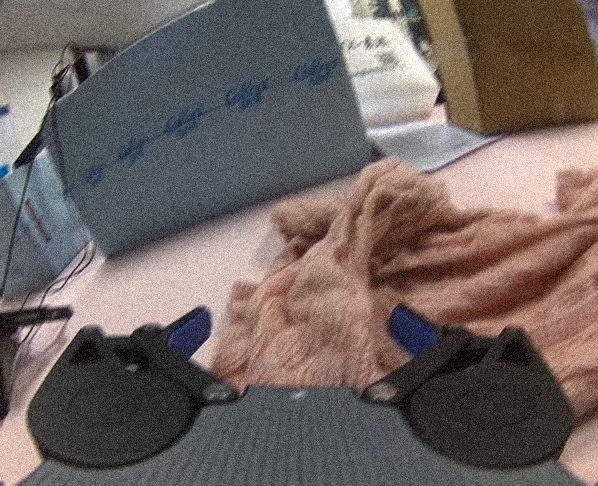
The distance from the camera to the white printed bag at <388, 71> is 48.6 centimeters.
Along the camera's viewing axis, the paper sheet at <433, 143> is 37.7 centimeters out.
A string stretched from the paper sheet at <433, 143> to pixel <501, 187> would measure 17.8 centimeters.
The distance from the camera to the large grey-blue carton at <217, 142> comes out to 32.9 centimeters.
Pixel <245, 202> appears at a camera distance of 37.8 centimeters.
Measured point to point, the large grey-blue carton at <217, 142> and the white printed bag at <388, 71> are 40.3 centimeters apart.
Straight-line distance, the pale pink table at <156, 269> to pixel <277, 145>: 21.7 centimeters.
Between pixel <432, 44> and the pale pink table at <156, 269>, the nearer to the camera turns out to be the pale pink table at <156, 269>.
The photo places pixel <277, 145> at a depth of 33.8 centimeters.
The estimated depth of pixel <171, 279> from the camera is 27.9 centimeters.
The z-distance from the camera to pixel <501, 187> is 22.7 centimeters.
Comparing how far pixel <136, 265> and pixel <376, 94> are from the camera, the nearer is pixel <136, 265>.
